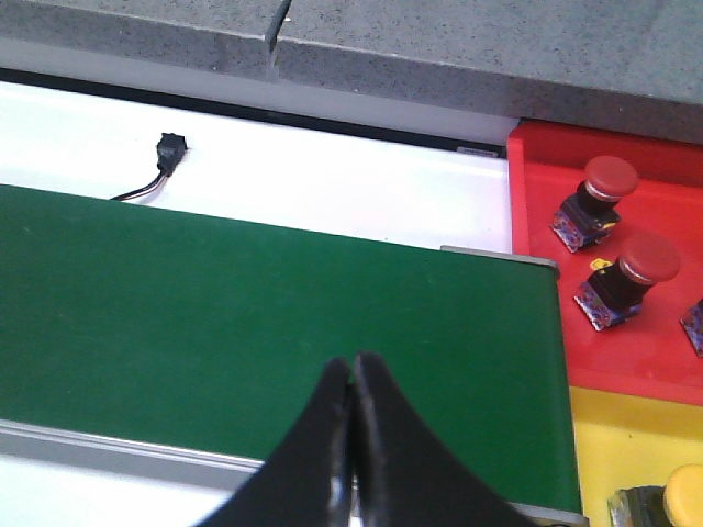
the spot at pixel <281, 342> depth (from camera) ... 30.8 cm.
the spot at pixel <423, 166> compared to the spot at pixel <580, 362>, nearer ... The spot at pixel <580, 362>.
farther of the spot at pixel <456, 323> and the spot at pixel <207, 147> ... The spot at pixel <207, 147>.
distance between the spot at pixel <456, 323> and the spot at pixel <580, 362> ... 12.3 cm.
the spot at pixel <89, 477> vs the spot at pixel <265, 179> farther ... The spot at pixel <265, 179>.
